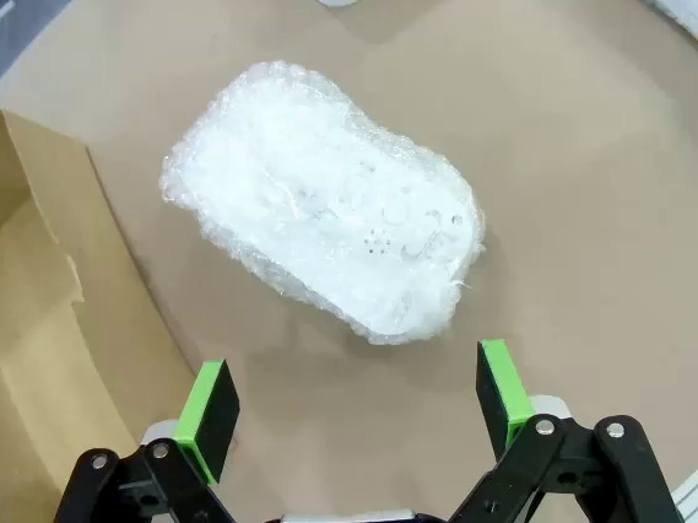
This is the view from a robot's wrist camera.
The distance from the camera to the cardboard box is 28.4 cm.
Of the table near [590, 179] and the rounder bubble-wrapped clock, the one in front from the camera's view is the rounder bubble-wrapped clock.
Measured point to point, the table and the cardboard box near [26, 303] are 40.7 cm apart.
